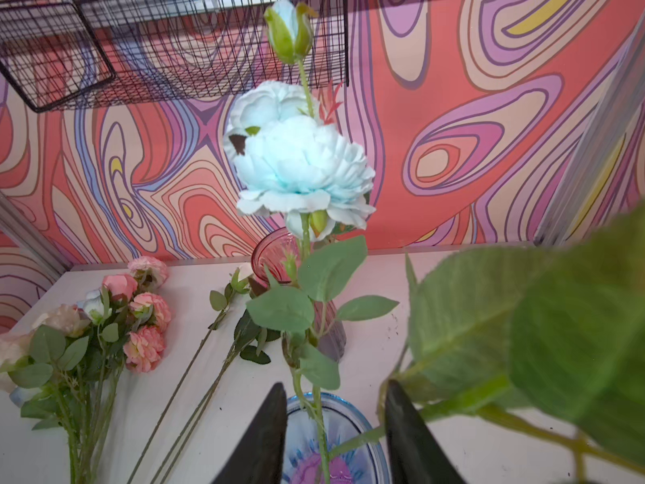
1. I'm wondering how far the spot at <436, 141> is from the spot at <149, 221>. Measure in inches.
25.7 inches.
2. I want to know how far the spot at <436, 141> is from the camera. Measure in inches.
19.4 inches.
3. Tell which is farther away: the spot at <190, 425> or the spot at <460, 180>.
The spot at <460, 180>.
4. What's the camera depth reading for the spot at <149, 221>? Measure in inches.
25.7 inches.
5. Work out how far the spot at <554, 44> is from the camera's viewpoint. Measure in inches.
15.3 inches.
